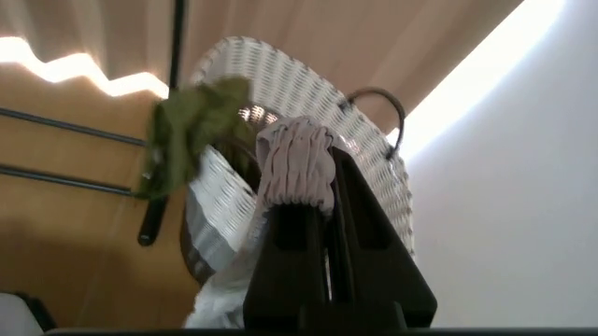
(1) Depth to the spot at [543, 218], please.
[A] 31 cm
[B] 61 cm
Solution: B
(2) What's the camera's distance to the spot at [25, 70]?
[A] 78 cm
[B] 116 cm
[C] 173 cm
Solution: A
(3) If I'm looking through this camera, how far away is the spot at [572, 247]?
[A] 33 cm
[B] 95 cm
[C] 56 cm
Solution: C
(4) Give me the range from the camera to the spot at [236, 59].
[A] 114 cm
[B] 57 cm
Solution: B
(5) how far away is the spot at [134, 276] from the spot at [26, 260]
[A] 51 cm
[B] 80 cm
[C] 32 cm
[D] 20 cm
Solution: D
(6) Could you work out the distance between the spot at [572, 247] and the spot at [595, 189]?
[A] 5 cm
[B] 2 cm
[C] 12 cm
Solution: C
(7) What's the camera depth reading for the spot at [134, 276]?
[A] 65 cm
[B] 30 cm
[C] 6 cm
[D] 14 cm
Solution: A
